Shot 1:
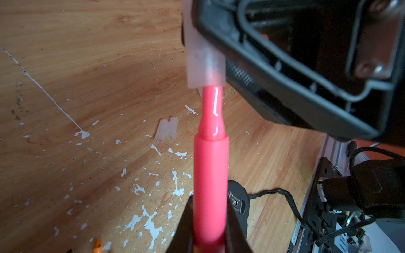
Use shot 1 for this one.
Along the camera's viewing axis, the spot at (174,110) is 0.279 m out.
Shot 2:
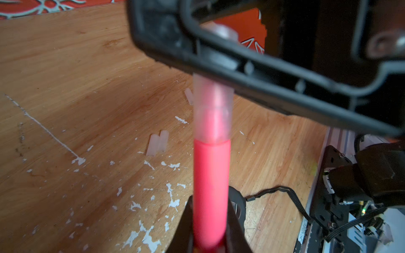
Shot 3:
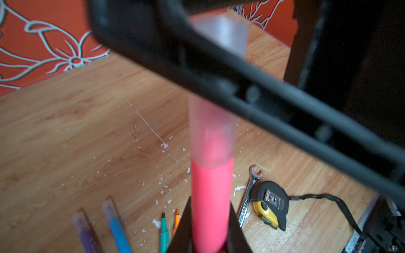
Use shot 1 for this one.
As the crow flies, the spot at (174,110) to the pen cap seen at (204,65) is 0.235 m.
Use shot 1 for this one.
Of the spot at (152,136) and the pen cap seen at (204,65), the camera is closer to the pen cap seen at (204,65).
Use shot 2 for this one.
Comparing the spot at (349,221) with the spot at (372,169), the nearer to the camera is the spot at (372,169).
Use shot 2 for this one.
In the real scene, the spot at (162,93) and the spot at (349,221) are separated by 0.468 m, point to point.
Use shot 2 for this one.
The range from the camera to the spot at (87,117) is 0.254 m.
